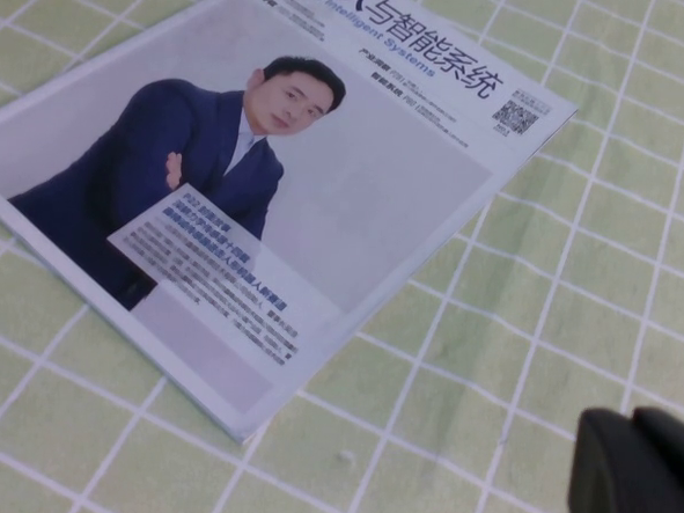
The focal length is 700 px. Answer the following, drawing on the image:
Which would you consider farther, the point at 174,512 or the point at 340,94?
the point at 340,94

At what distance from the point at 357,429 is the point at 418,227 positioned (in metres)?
0.116

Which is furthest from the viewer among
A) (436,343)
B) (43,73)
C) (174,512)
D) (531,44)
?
(531,44)

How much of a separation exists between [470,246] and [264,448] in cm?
15.2

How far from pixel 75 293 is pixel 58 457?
75 millimetres

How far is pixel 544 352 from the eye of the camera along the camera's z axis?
0.344 meters

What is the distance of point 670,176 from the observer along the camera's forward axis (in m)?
0.421

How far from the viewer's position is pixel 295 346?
0.325 m

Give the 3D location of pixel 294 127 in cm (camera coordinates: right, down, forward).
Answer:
(-2.7, -7.2, 39.5)

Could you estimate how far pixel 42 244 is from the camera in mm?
333

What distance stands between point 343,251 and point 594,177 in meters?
0.162

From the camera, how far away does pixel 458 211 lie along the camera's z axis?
15.05 inches

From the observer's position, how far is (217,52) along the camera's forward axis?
41.6 centimetres

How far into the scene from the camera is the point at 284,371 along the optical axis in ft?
1.043

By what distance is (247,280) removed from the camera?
13.37 inches

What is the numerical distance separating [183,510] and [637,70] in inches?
15.36

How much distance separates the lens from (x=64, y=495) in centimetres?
27.8

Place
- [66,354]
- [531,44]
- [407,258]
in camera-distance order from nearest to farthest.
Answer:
[66,354] → [407,258] → [531,44]

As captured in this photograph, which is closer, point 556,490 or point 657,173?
point 556,490

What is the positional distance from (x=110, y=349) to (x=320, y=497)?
112mm

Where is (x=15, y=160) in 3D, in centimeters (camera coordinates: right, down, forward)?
(-16.3, -4.8, 35.6)

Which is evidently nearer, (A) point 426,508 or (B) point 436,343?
(A) point 426,508

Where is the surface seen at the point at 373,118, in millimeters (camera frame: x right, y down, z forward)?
(18, -80, 408)
